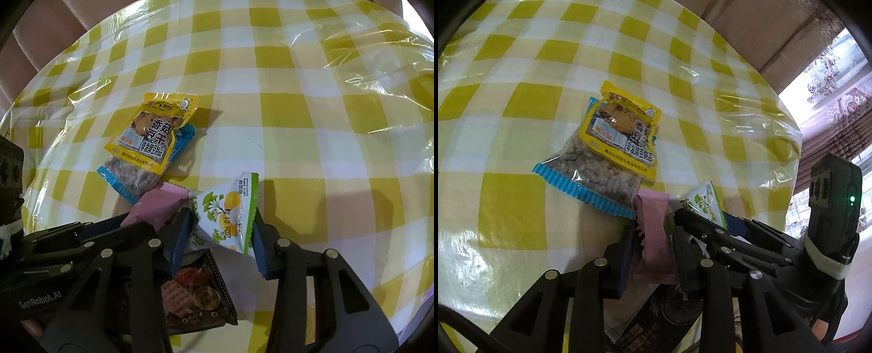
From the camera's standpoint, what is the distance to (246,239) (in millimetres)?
90

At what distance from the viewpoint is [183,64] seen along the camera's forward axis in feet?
0.760

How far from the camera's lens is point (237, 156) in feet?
0.496

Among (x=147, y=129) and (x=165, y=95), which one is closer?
(x=147, y=129)

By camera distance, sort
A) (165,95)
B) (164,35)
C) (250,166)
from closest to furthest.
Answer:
(250,166) < (165,95) < (164,35)

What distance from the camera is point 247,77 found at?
196 millimetres

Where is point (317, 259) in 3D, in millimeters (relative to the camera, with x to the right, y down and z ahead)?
(50, 46, 66)

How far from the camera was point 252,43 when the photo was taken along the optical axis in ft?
0.695

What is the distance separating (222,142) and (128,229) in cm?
11.3

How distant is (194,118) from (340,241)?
0.621 feet

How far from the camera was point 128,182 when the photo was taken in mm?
141

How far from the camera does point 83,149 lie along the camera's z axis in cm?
20.5

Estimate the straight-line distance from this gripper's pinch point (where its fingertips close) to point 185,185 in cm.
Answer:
4.2

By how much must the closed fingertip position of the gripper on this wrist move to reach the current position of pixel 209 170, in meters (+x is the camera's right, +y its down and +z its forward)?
(-0.009, -0.036, 0.020)

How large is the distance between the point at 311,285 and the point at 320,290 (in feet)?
0.178

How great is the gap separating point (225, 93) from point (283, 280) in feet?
0.641

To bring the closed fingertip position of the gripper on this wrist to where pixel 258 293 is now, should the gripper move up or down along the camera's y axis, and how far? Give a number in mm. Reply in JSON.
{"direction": "down", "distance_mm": 56}

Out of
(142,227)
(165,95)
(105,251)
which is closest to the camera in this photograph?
(105,251)

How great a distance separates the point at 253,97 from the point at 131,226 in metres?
0.179

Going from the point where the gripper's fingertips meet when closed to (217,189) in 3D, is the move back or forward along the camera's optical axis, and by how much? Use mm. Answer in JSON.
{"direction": "back", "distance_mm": 19}

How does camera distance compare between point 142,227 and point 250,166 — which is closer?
point 142,227

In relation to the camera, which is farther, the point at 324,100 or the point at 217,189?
the point at 324,100

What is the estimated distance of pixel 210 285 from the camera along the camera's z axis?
0.096m

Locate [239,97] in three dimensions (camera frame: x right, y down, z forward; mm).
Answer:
(24, -86, 185)

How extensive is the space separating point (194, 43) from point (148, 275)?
1.058 feet

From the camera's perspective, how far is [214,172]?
14.8cm

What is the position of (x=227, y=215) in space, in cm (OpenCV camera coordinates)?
(0.5, 2.8, 9.9)
